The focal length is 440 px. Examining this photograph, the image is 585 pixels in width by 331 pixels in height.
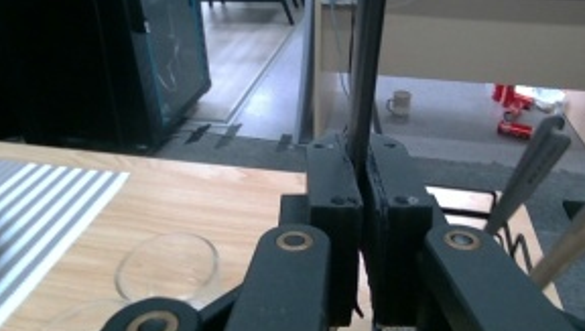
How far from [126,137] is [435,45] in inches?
46.20

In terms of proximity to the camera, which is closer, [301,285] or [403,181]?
[301,285]

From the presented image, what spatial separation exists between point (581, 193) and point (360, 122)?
179.6 cm

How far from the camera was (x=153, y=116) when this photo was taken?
5.607 ft

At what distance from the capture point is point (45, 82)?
1.53 metres

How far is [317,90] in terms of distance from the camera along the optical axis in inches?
69.10

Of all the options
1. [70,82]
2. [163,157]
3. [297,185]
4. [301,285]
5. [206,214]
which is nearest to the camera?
[301,285]

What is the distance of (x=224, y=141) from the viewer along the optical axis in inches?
75.41

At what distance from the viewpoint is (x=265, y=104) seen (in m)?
2.21

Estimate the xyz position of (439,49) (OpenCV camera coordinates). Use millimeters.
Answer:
(532, -418, 1545)

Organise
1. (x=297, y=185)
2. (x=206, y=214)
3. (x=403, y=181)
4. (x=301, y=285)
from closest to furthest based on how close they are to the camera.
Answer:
1. (x=301, y=285)
2. (x=403, y=181)
3. (x=206, y=214)
4. (x=297, y=185)

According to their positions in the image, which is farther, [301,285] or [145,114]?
[145,114]

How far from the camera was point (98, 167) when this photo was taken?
59.8cm

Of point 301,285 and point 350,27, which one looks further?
point 350,27

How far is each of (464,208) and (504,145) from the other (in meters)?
1.51

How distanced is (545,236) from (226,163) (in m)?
1.17

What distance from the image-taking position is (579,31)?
1.41 meters

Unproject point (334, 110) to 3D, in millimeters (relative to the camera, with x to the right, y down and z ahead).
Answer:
(186, -243, 1934)

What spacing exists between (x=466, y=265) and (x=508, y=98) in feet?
7.69

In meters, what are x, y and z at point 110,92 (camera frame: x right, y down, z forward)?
(-0.617, -0.251, 1.522)

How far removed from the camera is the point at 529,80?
5.067 feet

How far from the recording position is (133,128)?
1.66 meters

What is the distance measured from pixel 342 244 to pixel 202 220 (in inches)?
17.38
